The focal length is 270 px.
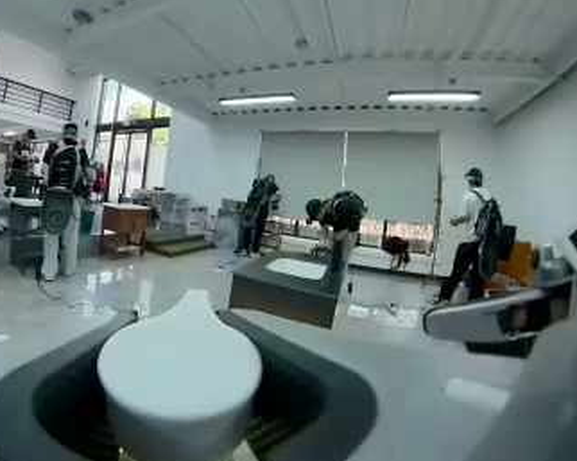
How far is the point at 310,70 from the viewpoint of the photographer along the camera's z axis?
131.87 inches

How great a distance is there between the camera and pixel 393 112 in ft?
16.66

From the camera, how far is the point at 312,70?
3345 mm

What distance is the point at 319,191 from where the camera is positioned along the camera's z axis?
5.46 meters

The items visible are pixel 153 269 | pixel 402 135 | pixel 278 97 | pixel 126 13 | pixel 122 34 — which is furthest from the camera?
pixel 402 135

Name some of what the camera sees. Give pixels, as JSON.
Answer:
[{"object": "cap", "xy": [178, 379]}]

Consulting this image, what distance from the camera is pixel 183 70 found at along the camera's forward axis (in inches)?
133.19

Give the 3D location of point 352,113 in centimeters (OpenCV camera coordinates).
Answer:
(131.7, -214.5, 514.2)

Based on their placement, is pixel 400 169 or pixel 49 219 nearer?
pixel 49 219

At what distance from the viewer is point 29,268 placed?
2.08m

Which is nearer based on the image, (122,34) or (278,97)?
(122,34)

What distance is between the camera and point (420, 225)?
17.711 ft

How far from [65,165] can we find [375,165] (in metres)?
5.18

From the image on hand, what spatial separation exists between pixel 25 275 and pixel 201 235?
3.77 metres

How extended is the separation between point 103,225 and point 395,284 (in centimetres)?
467.3

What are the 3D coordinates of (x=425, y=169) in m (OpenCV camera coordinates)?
(2.630, -1.037, 5.246)

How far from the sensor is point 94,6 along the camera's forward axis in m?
1.61

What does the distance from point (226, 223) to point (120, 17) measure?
4132mm
